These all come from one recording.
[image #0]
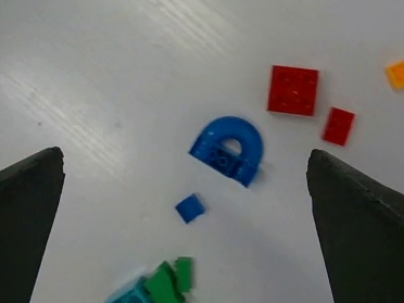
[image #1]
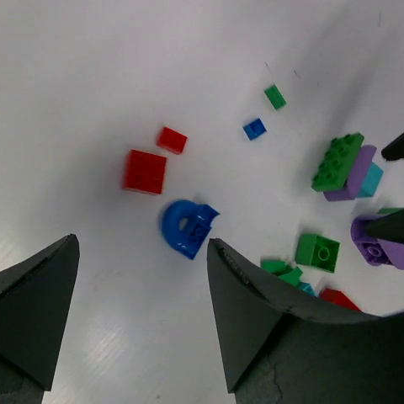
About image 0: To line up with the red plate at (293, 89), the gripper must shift right.
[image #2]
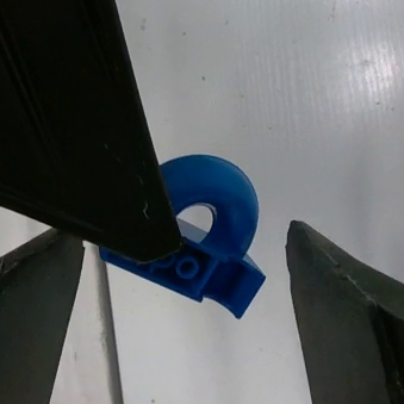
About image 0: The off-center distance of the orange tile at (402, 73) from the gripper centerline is 143 mm right.
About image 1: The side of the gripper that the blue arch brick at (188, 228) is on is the right.
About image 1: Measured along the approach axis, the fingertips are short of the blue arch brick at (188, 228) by 84 mm.
